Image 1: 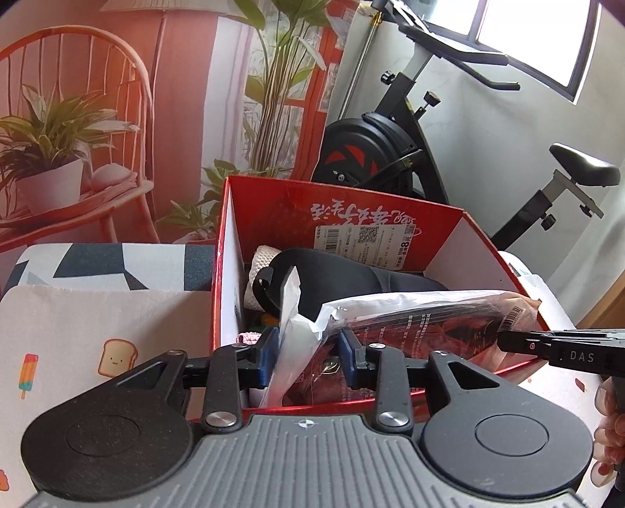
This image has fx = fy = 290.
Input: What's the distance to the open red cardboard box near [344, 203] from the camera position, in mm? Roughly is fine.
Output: 317mm
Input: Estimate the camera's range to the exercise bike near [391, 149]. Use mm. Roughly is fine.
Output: 925mm
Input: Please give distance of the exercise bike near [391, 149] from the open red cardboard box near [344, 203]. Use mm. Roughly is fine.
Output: 736mm
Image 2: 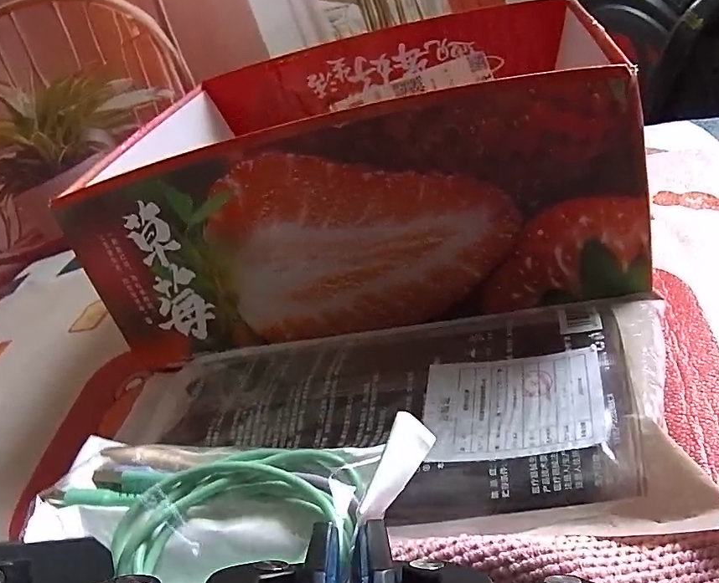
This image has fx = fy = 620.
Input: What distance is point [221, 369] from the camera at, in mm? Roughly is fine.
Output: 330mm
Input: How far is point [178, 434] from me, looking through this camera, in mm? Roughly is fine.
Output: 290mm
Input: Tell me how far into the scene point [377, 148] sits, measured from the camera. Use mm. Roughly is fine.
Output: 269mm
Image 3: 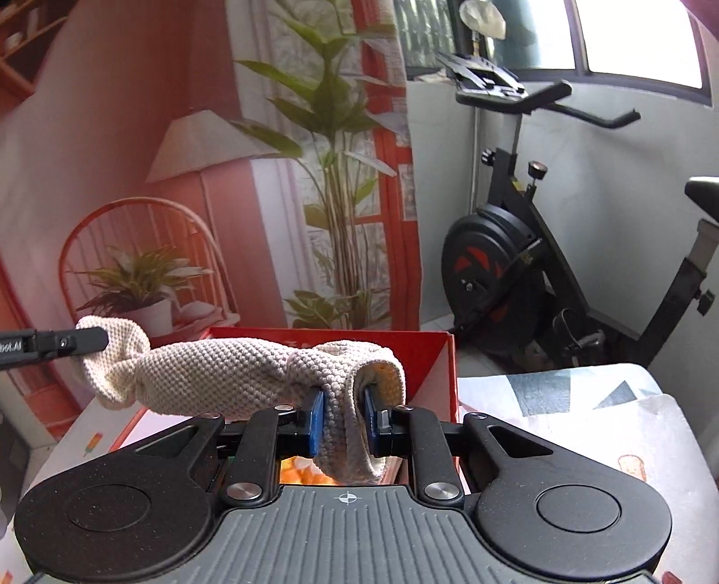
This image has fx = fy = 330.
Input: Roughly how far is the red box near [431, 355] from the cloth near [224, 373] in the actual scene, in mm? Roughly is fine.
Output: 266mm
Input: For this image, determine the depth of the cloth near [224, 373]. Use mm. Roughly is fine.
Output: 142mm
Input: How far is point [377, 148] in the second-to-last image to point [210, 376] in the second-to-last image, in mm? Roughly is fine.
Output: 151mm
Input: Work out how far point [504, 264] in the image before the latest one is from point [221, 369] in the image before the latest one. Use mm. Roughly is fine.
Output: 158mm
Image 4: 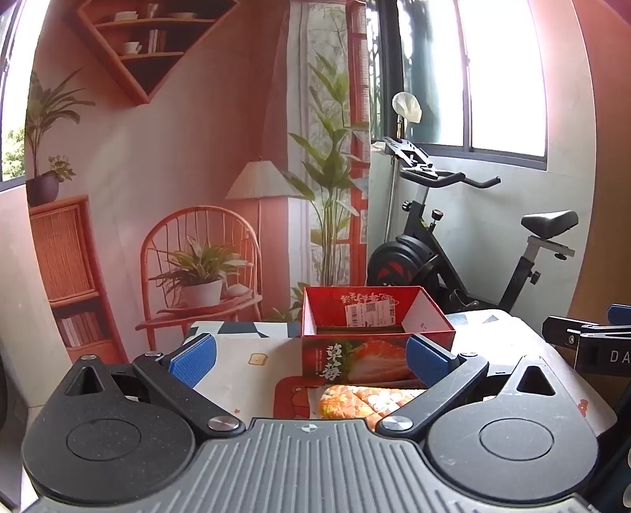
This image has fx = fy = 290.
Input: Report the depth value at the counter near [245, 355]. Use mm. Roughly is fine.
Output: 674mm
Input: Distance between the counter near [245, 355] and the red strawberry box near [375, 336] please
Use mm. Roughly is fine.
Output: 324mm
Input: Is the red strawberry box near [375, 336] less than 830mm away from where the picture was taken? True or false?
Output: true
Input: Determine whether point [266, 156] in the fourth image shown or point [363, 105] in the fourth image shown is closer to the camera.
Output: point [266, 156] in the fourth image shown
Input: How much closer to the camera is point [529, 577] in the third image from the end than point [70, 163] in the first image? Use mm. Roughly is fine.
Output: 207mm
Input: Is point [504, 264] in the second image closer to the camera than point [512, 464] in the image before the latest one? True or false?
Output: false
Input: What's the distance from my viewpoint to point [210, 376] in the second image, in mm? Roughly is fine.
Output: 329mm
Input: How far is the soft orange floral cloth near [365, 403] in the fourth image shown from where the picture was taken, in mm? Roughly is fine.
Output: 421mm
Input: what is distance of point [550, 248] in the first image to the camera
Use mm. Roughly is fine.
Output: 849mm
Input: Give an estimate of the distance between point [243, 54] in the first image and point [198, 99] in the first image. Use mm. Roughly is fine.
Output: 133mm
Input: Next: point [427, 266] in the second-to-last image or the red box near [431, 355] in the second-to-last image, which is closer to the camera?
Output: the red box near [431, 355] in the second-to-last image
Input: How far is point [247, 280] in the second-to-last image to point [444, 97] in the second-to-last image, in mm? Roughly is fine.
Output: 967mm
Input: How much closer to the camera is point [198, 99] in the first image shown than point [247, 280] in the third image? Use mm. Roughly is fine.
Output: 274mm
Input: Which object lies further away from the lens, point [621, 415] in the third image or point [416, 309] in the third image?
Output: point [416, 309] in the third image
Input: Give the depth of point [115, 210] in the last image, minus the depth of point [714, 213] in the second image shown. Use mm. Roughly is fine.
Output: 351mm
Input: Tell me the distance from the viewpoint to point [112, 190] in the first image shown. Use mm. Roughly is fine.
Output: 477mm
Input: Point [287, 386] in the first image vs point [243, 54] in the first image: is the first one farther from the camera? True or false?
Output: false
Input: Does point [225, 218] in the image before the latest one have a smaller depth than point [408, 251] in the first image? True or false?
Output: false
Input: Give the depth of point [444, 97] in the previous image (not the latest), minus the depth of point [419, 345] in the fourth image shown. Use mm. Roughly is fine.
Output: 892mm
